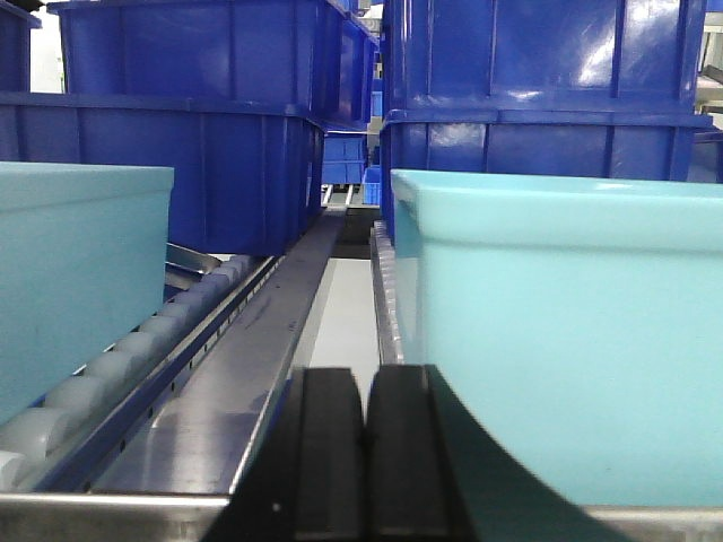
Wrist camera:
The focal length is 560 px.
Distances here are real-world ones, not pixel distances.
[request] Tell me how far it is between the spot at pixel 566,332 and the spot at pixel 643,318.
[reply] 2.5 centimetres
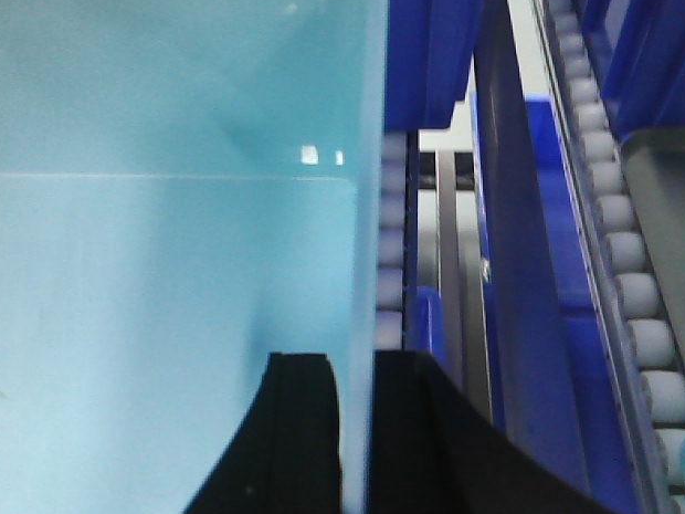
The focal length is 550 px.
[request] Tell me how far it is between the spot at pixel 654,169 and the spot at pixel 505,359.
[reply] 22.0 centimetres
